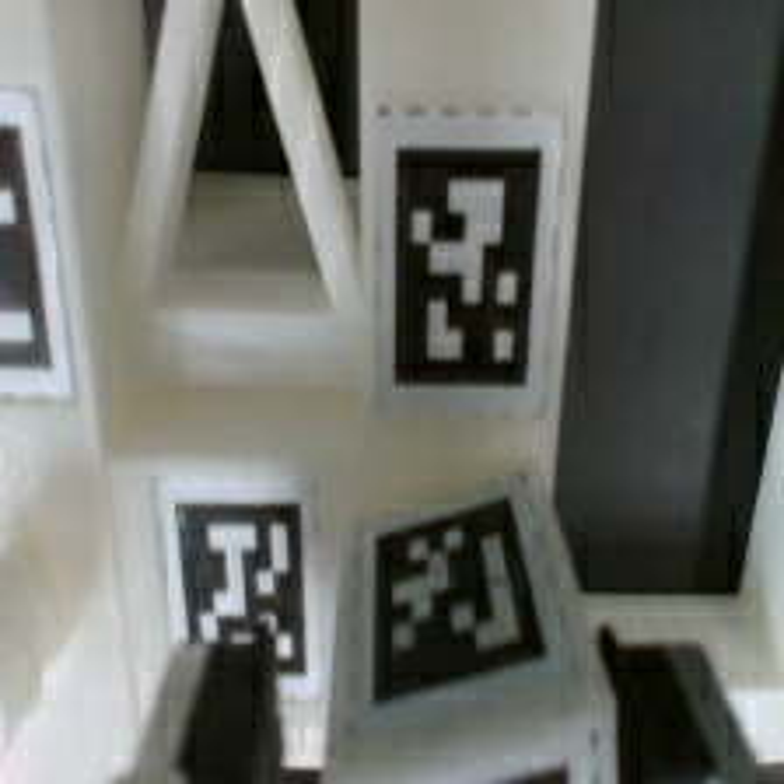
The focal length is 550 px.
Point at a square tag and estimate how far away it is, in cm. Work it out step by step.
Pixel: (239, 558)
Opposite edges: (169, 588), (313, 588)
Size in the image = 313 - 169 = 144 px
Physical size: about 2.8 cm
Distance from the camera = focal length * physical size / size in the image = 550 * 2.8 / 144 = 10.7 cm
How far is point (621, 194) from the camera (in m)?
0.177
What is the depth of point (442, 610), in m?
0.078
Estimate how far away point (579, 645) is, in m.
0.069
